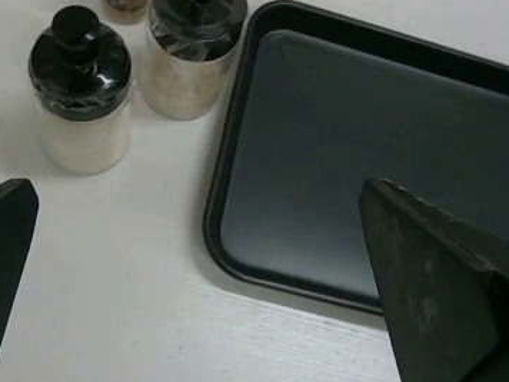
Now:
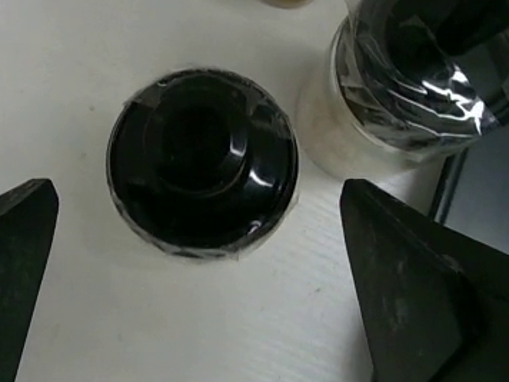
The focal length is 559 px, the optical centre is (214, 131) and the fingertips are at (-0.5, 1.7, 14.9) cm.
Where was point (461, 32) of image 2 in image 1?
out of view
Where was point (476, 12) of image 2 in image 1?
out of view
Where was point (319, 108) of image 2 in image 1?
[150, 67]
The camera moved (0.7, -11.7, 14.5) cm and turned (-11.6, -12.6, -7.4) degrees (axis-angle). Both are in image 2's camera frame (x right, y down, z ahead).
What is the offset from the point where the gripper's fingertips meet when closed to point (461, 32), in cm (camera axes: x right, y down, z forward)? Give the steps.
In image 1: out of view, so can't triangulate
Depth ≈ 15.8 cm
Right of the camera = (x - centre x) × depth / focal length = (461 - 214) × 15.8 / 559 = 7.0 cm
Down from the camera = (y - centre y) × depth / focal length = (32 - 131) × 15.8 / 559 = -2.8 cm
From the fingertips = (right, down, depth) - fingertips = (7.0, -2.8, 15.8) - (-0.5, 1.7, 14.9) = (7.5, -4.5, 0.9) cm
Between the fingers? no
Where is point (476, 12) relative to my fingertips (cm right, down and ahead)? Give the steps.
In image 1: out of view, so can't triangulate
Depth ≈ 14.7 cm
Right of the camera = (x - centre x) × depth / focal length = (476 - 214) × 14.7 / 559 = 6.9 cm
Down from the camera = (y - centre y) × depth / focal length = (12 - 131) × 14.7 / 559 = -3.1 cm
From the fingertips = (right, down, depth) - fingertips = (6.9, -3.1, 14.7) - (-0.5, 1.7, 14.9) = (7.4, -4.8, -0.2) cm
Between the fingers? no
